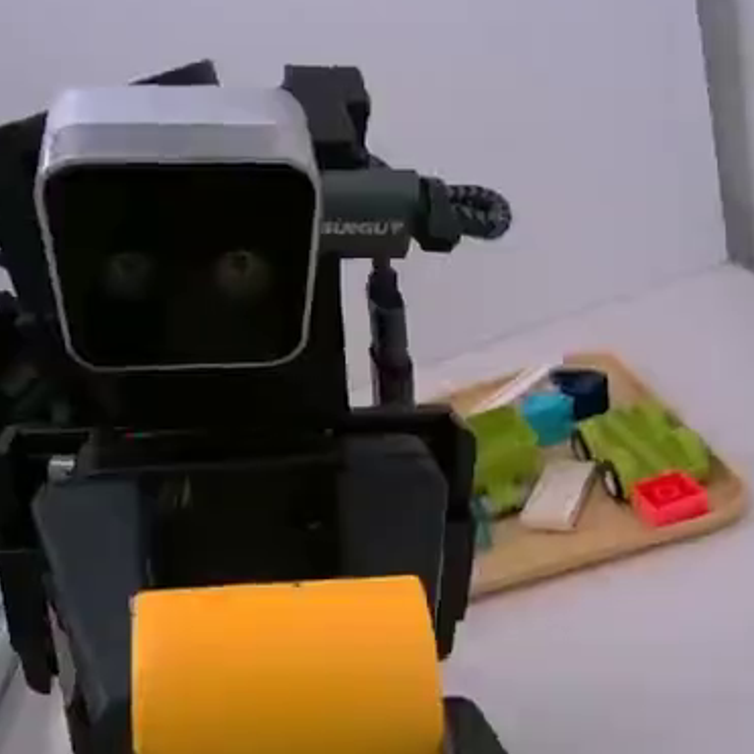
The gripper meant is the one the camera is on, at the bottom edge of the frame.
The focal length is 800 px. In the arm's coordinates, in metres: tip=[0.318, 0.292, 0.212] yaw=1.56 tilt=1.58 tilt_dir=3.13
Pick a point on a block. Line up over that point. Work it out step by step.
Block: pixel (289, 712)
Where the gripper would land: (296, 746)
Error right in the picture ≈ 0.003 m
Error up in the picture ≈ -0.009 m (measured parallel to the ground, though from here the point appears above the landing spot)
Picture right, in the arm's axes = (cos(yaw), sin(yaw)) = (cos(1.56), sin(1.56)) = (0.011, 1.000)
Picture up, in the arm's axes = (-sin(yaw), cos(yaw)) = (-1.000, 0.011)
Move = error right × picture right + error up × picture up = 0.003 × (0.011, 1.000) + (-0.009) × (-1.000, 0.011) = (0.009, 0.003) m
New position = tip + move = (0.318, 0.292) + (0.009, 0.003) = (0.327, 0.295) m
Length of the move = √(0.009² + 0.003²) = 0.009 m
Lined up before the move (within 0.02 m)? 0.009 < 0.02, so yes
